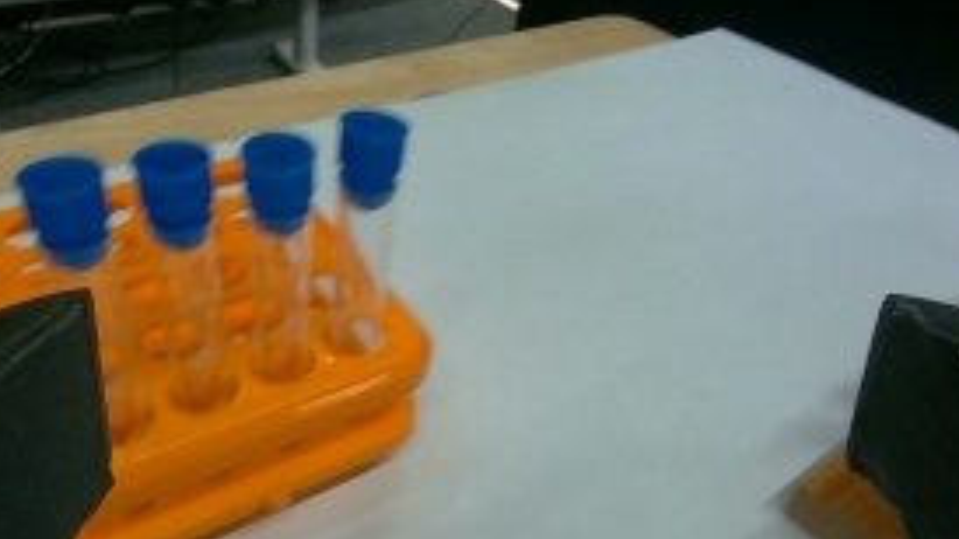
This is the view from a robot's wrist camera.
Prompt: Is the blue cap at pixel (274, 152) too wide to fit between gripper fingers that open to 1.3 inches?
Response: nope

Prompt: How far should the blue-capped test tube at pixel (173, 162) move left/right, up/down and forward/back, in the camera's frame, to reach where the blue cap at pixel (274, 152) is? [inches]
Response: 0.8 inches to the right, 0.1 inches up and 0.2 inches forward

